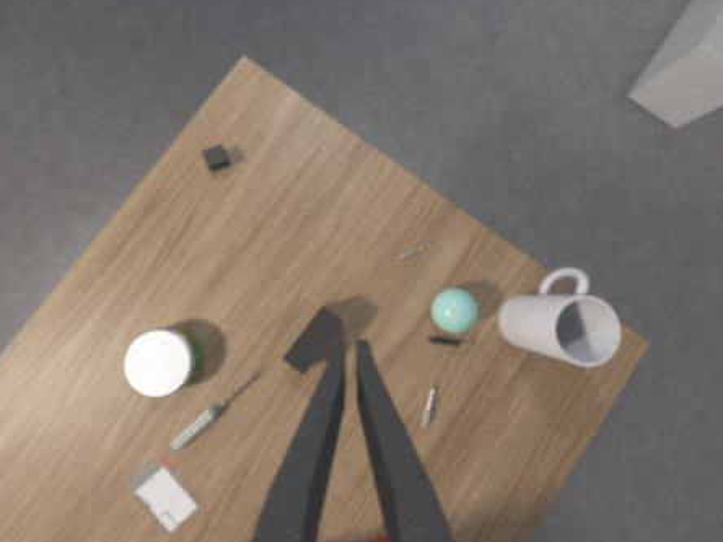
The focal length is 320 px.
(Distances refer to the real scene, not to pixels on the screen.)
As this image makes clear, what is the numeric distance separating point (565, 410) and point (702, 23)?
71.01 inches

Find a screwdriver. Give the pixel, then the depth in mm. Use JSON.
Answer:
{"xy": [202, 420], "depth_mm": 406}

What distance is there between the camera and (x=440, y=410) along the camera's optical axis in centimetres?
44.0

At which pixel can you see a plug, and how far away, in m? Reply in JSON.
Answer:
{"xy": [448, 342], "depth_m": 0.438}

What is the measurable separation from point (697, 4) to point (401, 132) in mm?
1449

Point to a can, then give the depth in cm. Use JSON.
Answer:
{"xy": [163, 360], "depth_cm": 38.7}

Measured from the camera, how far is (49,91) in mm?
1334

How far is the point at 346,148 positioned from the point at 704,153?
6.370ft

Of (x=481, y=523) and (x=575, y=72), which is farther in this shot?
(x=575, y=72)

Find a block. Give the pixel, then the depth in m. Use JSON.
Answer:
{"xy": [313, 340], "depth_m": 0.389}

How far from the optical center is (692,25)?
1.368 m

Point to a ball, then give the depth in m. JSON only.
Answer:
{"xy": [455, 310], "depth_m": 0.394}

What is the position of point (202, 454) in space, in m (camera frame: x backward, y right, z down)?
(-0.416, -0.210, 0.242)

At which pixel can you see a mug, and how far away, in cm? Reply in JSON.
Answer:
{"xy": [575, 324], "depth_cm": 40.4}

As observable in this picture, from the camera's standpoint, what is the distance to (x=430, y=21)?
146.8 centimetres

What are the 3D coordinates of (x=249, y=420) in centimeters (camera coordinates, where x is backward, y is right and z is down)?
(-42.3, -15.0, 20.0)

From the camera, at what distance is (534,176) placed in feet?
4.752

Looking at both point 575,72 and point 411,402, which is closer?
point 411,402

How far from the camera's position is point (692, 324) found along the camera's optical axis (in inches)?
56.99

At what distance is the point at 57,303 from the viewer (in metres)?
0.416

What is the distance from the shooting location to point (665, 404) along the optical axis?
55.71 inches

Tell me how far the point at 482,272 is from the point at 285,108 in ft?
1.208
